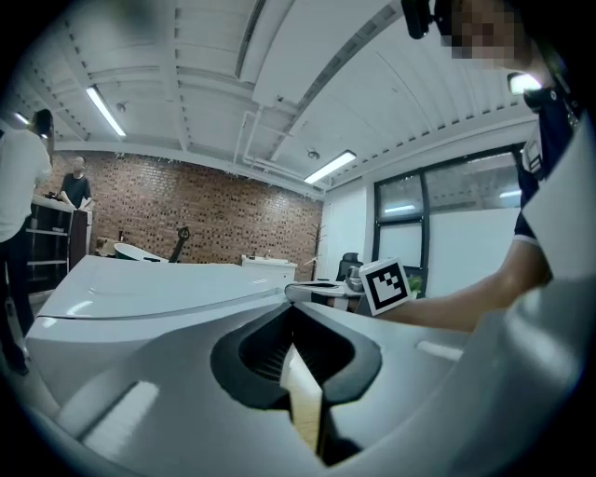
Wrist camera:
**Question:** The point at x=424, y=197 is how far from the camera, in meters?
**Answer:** approximately 1.740 m

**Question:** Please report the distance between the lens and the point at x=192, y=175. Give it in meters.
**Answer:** approximately 2.237 m

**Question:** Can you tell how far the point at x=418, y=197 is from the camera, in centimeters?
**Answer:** approximately 183.8 cm

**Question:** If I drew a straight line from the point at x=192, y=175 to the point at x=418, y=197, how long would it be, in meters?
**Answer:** approximately 4.084 m

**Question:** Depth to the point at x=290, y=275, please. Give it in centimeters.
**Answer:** approximately 273.2 cm

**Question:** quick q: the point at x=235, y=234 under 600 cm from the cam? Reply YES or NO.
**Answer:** YES

